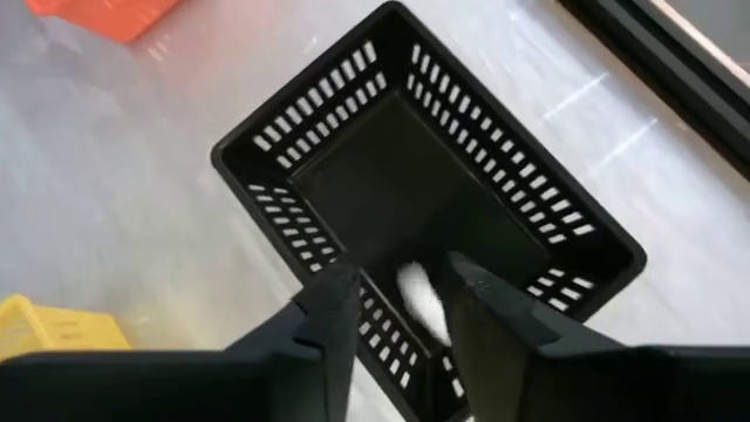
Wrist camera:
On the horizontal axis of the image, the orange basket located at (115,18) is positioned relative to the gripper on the left.
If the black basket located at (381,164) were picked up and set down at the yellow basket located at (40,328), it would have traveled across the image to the left.
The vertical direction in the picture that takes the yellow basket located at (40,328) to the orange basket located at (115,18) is up.
